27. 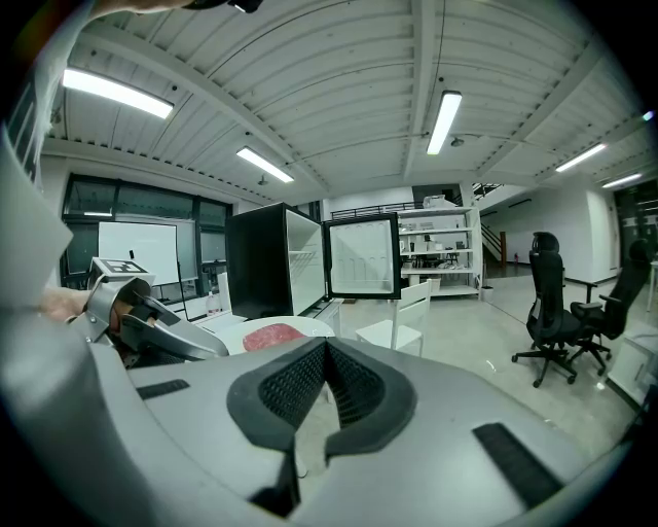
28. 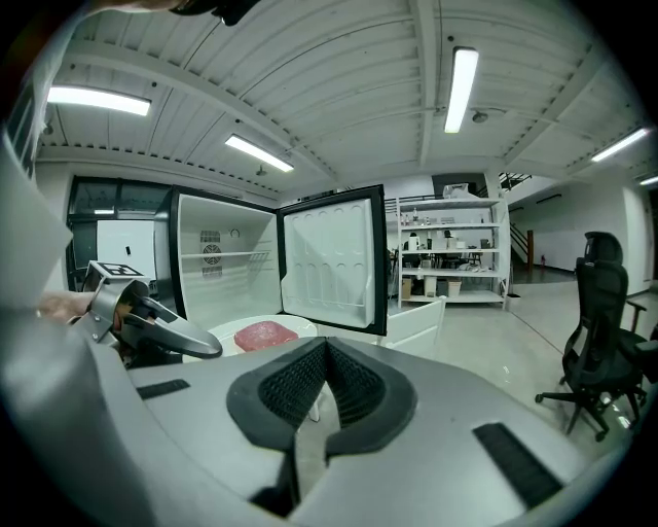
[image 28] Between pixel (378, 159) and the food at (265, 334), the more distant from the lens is pixel (378, 159).
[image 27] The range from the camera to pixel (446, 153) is 86.8 inches.
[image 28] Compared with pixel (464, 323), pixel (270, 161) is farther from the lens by 21.5 inches.
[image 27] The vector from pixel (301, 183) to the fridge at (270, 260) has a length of 143.0 inches.
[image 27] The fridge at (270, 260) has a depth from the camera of 22.8 inches.
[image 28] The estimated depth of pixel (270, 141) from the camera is 81.3 inches.
